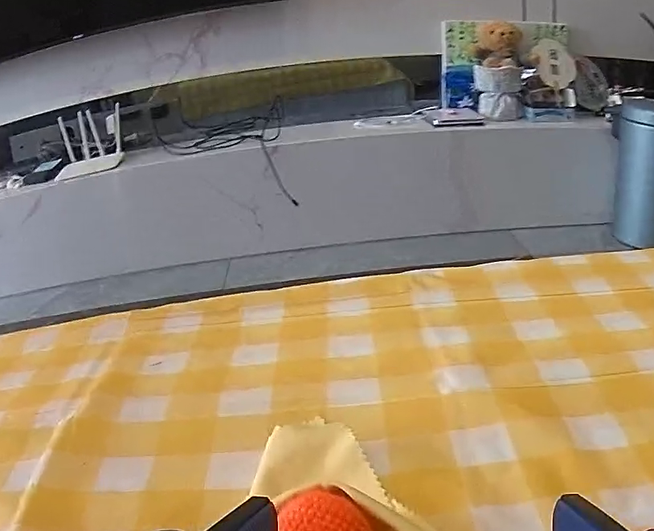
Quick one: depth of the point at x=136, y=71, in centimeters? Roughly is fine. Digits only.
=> 159
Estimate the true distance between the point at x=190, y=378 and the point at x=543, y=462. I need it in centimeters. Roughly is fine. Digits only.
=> 21
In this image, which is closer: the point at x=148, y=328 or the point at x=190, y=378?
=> point at x=190, y=378
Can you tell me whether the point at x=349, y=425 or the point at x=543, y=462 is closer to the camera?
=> point at x=543, y=462
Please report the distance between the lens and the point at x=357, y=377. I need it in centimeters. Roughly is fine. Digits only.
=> 33
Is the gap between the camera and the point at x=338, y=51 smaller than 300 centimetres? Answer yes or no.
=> Yes.
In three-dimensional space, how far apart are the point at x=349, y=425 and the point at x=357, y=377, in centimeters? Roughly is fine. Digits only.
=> 4
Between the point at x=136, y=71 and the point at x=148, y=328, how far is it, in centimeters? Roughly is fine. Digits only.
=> 138
